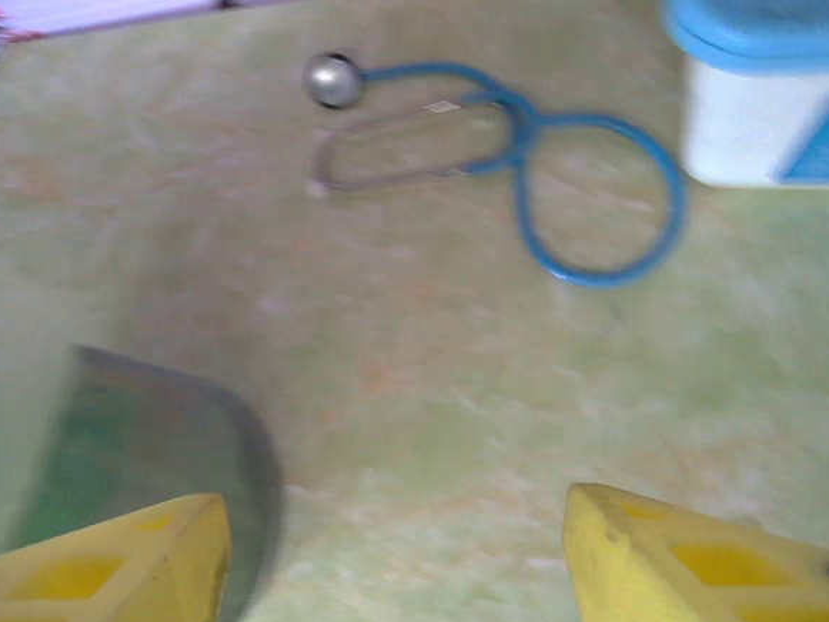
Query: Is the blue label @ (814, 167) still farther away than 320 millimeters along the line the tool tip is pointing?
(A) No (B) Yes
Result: (A)
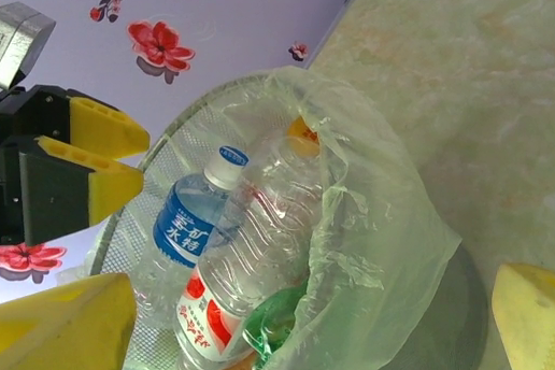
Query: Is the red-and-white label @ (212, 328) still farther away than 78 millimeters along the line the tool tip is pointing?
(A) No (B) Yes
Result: (B)
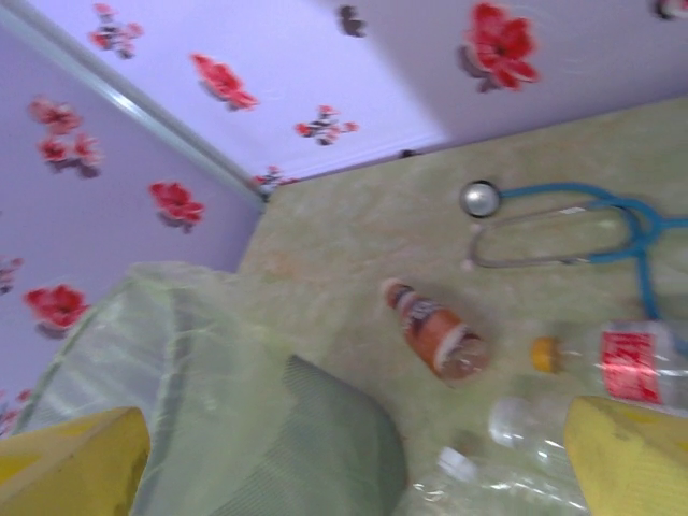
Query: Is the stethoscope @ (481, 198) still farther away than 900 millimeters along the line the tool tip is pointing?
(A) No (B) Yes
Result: (A)
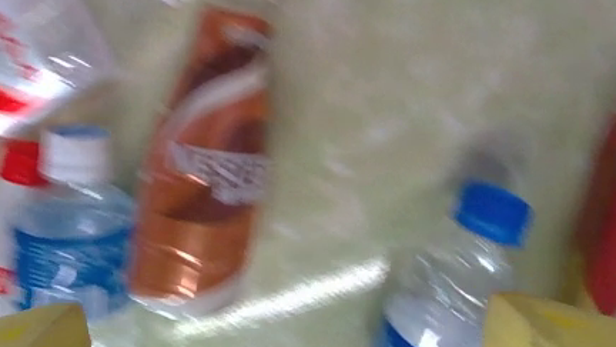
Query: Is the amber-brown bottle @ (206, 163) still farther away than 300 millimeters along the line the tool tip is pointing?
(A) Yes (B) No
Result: (B)
